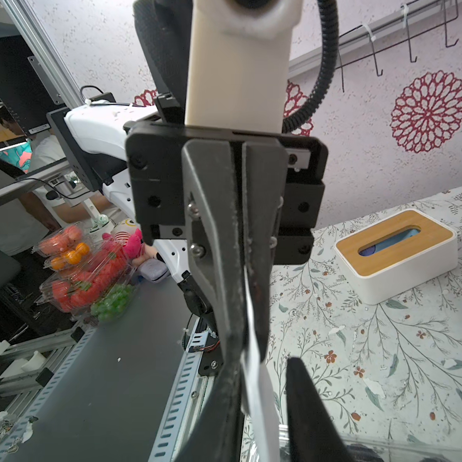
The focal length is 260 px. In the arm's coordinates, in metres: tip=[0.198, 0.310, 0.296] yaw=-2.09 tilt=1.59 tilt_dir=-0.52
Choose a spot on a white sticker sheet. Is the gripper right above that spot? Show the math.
White sticker sheet: at (258, 384)
Going straight down, the gripper lands at: (265, 373)
Offset right in the picture ≈ 0.003 m
Offset up in the picture ≈ -0.013 m
Picture right, in the arm's axes = (cos(yaw), sin(yaw)) = (cos(-2.09), sin(-2.09)) = (-0.496, -0.868)
Picture up, in the arm's axes = (-sin(yaw), cos(yaw)) = (0.868, -0.496)
Move = offset right × picture right + offset up × picture up = 0.003 × (-0.496, -0.868) + (-0.013) × (0.868, -0.496) = (-0.013, 0.004) m
Goal = tip + move = (0.198, 0.310) + (-0.013, 0.004) = (0.185, 0.314) m
Length of the move = √((-0.013)² + 0.004²) = 0.014 m
Lined up (within 0.02 m)? 0.014 < 0.02, so yes
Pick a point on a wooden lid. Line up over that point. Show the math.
Wooden lid: at (397, 247)
Going straight down, the gripper lands at: (265, 373)
Offset right in the picture ≈ 0.167 m
Offset up in the picture ≈ 0.328 m
Picture right, in the arm's axes = (cos(yaw), sin(yaw)) = (cos(-2.09), sin(-2.09)) = (-0.496, -0.868)
Picture up, in the arm's axes = (-sin(yaw), cos(yaw)) = (0.868, -0.496)
Move = offset right × picture right + offset up × picture up = 0.167 × (-0.496, -0.868) + 0.328 × (0.868, -0.496) = (0.202, -0.308) m
Goal = tip + move = (0.198, 0.310) + (0.202, -0.308) = (0.400, 0.002) m
Length of the move = √(0.202² + (-0.308)²) = 0.368 m
Lined up to begin with (within 0.02 m)? 0.368 ≥ 0.02, so no
